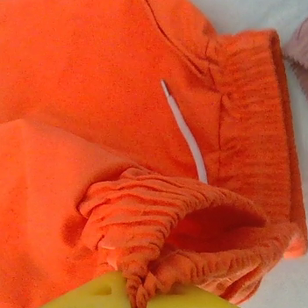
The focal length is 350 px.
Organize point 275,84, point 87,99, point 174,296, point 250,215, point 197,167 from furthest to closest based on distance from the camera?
point 87,99
point 197,167
point 275,84
point 250,215
point 174,296

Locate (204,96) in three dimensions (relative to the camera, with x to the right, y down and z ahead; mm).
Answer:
(34, -39, 238)

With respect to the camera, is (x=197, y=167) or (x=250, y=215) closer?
(x=250, y=215)

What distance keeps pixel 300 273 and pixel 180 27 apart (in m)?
0.187

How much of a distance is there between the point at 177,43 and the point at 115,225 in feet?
0.587

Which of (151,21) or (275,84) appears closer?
(275,84)

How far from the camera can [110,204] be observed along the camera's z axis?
0.103 m

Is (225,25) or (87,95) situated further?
(87,95)

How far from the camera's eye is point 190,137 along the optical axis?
0.242 meters

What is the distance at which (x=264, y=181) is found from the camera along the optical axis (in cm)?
21.2

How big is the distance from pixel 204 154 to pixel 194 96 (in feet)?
0.134

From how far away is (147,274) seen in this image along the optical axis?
7.7cm

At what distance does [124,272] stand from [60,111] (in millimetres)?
247

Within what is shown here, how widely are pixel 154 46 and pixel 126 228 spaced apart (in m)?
0.198

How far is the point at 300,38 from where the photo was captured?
8.28 inches

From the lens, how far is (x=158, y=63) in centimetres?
26.1

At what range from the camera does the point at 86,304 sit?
71 millimetres

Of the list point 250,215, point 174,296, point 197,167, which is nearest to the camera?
point 174,296

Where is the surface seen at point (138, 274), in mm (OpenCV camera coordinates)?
(-4, 27, 77)

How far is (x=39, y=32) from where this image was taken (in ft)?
1.075

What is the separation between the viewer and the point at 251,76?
219mm

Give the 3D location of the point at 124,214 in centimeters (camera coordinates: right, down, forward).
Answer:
(-0.8, 1.7, 9.6)

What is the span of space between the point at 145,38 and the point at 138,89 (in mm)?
39
